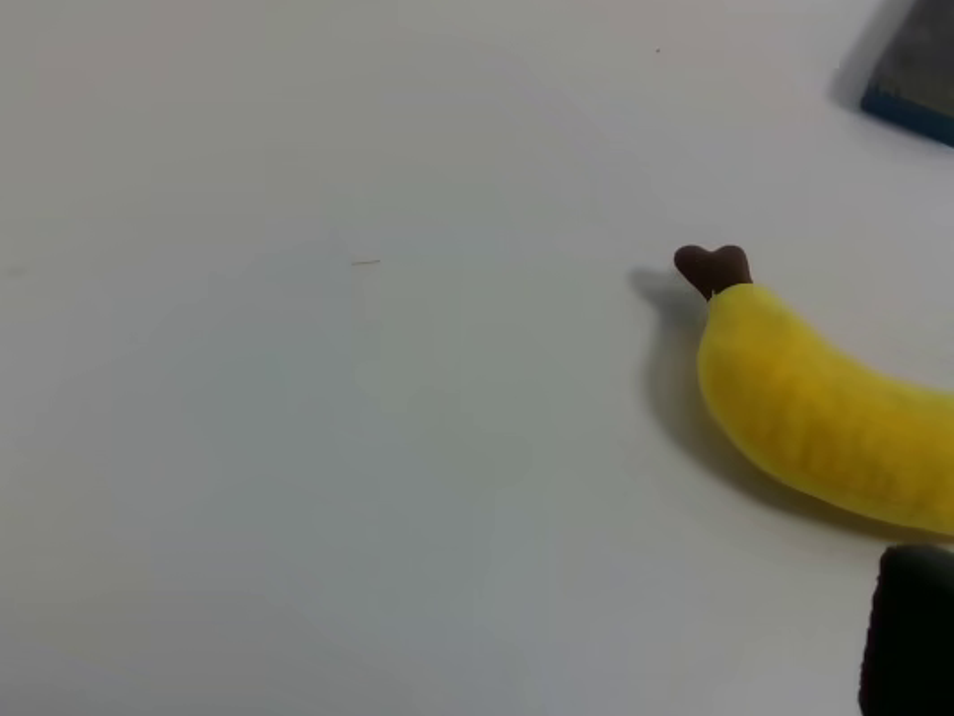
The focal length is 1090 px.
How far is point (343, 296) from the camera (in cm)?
45.3
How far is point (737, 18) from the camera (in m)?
0.55
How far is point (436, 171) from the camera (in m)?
0.49
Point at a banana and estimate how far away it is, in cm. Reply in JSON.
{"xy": [859, 438], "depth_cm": 37.1}
